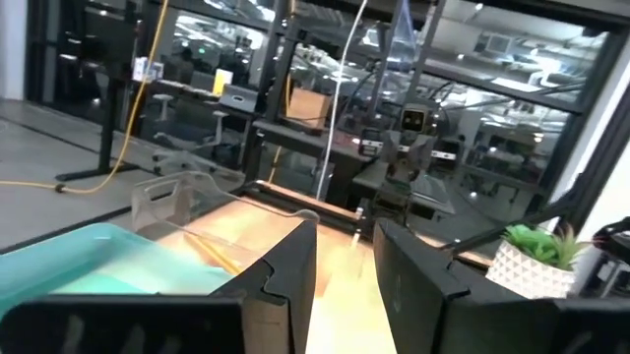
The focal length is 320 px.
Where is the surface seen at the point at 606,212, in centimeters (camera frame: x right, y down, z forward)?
(56.6, 6.4, 61.8)

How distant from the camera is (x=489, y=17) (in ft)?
10.76

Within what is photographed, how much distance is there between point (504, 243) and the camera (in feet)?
2.11

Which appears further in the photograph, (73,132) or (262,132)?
(73,132)

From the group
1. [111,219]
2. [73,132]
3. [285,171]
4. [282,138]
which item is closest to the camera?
[282,138]

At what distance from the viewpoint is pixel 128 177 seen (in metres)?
2.89

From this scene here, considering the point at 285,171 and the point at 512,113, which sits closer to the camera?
the point at 285,171

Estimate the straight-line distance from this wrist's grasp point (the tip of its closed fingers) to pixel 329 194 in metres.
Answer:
1.06

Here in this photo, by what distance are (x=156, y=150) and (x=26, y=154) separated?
1112mm

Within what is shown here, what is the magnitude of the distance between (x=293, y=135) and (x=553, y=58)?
3.41 m

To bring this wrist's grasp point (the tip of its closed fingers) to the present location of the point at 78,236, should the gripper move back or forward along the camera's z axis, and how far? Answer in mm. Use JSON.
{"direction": "forward", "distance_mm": 265}

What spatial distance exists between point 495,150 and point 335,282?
3531mm

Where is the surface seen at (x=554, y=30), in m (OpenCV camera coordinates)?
(2.385, -1.507, 3.174)

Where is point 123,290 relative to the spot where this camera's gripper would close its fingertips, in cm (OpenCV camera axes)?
(-25.1, 11.8, 28.2)

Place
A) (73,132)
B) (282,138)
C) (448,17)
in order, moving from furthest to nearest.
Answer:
(73,132) → (448,17) → (282,138)

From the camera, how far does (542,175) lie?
342.1 cm

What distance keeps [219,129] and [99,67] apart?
4.351ft

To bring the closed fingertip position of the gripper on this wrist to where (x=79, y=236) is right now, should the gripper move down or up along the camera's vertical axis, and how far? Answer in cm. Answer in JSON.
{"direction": "down", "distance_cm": 4.8}

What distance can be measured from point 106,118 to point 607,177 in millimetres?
3200

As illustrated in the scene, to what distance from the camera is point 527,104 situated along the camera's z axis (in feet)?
10.97

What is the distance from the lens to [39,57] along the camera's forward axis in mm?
4007

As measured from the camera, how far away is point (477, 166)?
11.601ft

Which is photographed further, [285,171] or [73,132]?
[73,132]

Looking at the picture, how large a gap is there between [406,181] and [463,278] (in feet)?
2.35

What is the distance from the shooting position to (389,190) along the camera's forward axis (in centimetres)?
74.1

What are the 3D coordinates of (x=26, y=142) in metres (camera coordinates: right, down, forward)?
(-2.771, -0.364, 2.995)

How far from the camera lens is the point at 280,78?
125.1 cm
